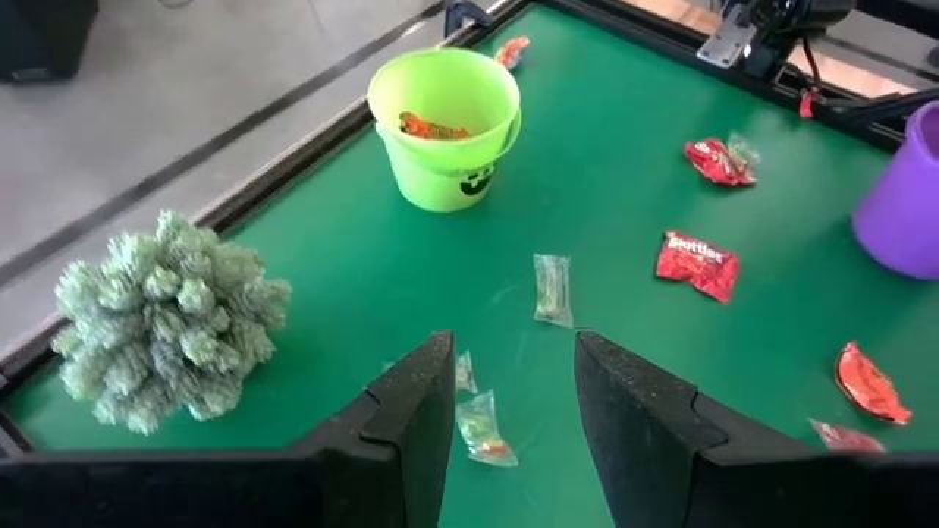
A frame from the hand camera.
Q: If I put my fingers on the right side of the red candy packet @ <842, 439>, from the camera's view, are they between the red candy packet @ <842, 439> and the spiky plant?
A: No
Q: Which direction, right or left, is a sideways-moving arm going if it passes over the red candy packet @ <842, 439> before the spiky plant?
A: Left
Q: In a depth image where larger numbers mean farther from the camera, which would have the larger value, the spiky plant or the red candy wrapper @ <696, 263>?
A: The red candy wrapper
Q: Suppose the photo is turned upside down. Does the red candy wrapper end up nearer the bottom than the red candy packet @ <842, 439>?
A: Yes
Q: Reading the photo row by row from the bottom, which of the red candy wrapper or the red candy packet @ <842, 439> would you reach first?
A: The red candy packet
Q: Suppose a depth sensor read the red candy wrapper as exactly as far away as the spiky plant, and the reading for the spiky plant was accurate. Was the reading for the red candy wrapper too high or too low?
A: Too low
